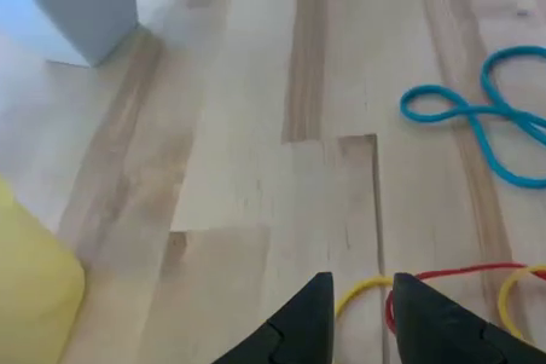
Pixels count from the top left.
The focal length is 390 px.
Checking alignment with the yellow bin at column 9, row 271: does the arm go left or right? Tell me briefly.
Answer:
The yellow bin at column 9, row 271 is positioned to the gripper's left.
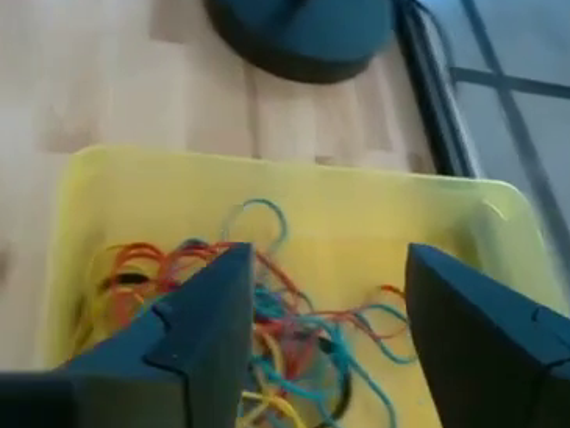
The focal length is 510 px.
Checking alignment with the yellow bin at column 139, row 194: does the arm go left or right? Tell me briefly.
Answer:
The yellow bin at column 139, row 194 is positioned to the gripper's left.
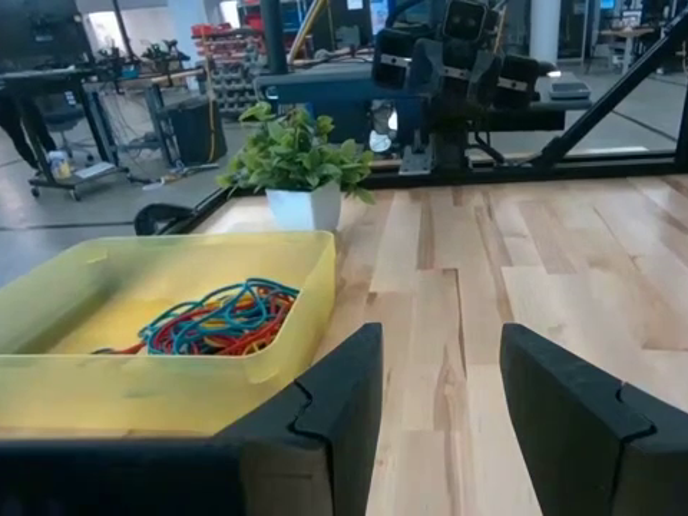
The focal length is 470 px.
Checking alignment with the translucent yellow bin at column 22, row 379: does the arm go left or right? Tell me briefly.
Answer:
The translucent yellow bin at column 22, row 379 is positioned to the gripper's left.
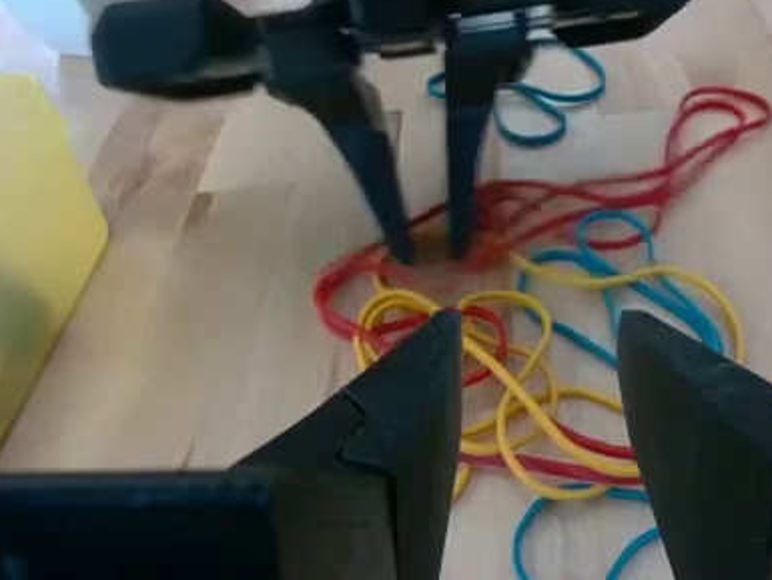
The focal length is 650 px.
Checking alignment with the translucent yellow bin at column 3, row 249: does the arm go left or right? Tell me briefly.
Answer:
The translucent yellow bin at column 3, row 249 is positioned to the gripper's left.
